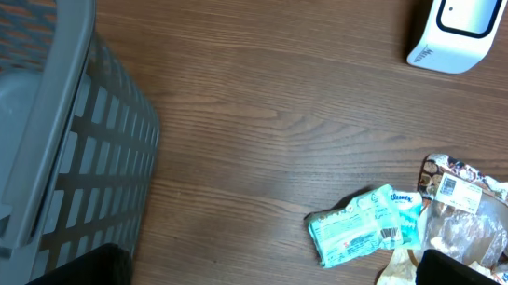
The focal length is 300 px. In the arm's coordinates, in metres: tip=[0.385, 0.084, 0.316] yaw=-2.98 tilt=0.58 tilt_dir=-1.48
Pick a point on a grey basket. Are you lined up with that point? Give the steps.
Grey basket: at (43, 159)
Spot straight below the gripper: (259, 207)
Offset right in the picture ≈ -0.107 m
Offset up in the picture ≈ 0.036 m
Picture right, in the arm's axes = (cos(yaw), sin(yaw)) = (cos(-2.98), sin(-2.98)) = (-0.987, -0.161)
Picture up, in the arm's axes = (-sin(yaw), cos(yaw)) = (0.161, -0.987)
Move = offset right × picture right + offset up × picture up = -0.107 × (-0.987, -0.161) + 0.036 × (0.161, -0.987) = (0.111, -0.018) m
Target = tip + move = (0.385, 0.084) + (0.111, -0.018) = (0.496, 0.066) m
Distance to move = √(0.111² + (-0.018)²) = 0.112 m
Lined up (within 0.02 m)? 0.112 ≥ 0.02, so no
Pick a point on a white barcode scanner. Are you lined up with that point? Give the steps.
White barcode scanner: at (461, 10)
Spot straight below the gripper: (259, 207)
Offset right in the picture ≈ 0.249 m
Offset up in the picture ≈ 0.248 m
Picture right, in the arm's axes = (cos(yaw), sin(yaw)) = (cos(-2.98), sin(-2.98)) = (-0.987, -0.161)
Picture up, in the arm's axes = (-sin(yaw), cos(yaw)) = (0.161, -0.987)
Move = offset right × picture right + offset up × picture up = 0.249 × (-0.987, -0.161) + 0.248 × (0.161, -0.987) = (-0.206, -0.285) m
Target = tip + move = (0.385, 0.084) + (-0.206, -0.285) = (0.179, -0.201) m
Distance to move = √((-0.206)² + (-0.285)²) = 0.352 m
Lined up (within 0.02 m)? 0.352 ≥ 0.02, so no
